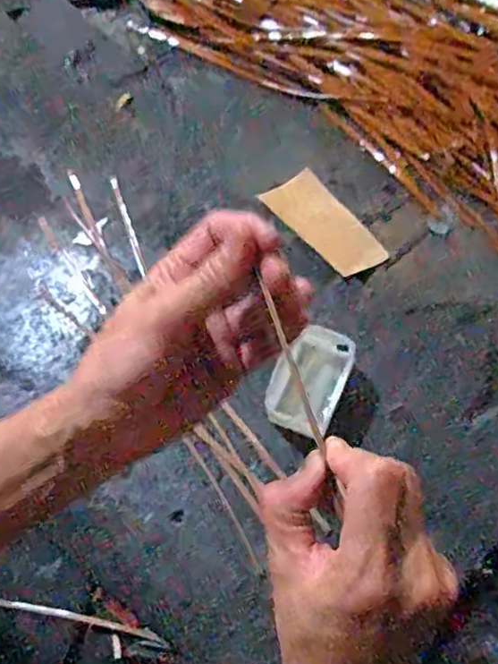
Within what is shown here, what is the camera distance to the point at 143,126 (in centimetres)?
85.2

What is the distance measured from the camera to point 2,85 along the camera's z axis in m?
0.86

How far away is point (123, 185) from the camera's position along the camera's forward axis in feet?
2.70

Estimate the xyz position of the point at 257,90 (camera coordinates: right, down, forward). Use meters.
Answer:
(0.012, -0.312, 0.843)

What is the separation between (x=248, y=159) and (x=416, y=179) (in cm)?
21.7

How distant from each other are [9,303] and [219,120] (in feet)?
1.21

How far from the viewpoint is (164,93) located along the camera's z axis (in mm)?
862

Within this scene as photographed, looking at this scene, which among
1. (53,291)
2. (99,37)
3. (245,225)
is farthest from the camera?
(99,37)

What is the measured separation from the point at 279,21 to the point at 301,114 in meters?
0.14

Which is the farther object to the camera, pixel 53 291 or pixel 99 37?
pixel 99 37

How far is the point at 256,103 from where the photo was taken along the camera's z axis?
0.84 meters

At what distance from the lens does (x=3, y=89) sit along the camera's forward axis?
2.822ft

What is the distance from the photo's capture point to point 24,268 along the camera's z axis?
735 millimetres

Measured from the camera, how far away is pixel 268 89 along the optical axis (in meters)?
0.84

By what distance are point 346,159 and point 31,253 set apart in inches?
16.01

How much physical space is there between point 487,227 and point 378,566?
0.60m

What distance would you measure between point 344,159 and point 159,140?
9.86 inches

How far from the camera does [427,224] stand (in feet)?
2.41

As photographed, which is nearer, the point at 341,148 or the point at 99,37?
the point at 341,148

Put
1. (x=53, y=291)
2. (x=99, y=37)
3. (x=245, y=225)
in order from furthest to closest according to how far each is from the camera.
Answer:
(x=99, y=37), (x=53, y=291), (x=245, y=225)

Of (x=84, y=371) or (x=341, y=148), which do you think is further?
(x=341, y=148)

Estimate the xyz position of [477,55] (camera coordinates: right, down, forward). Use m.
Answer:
(0.281, -0.331, 0.784)

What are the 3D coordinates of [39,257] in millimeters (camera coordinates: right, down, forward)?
(-252, -86, 740)
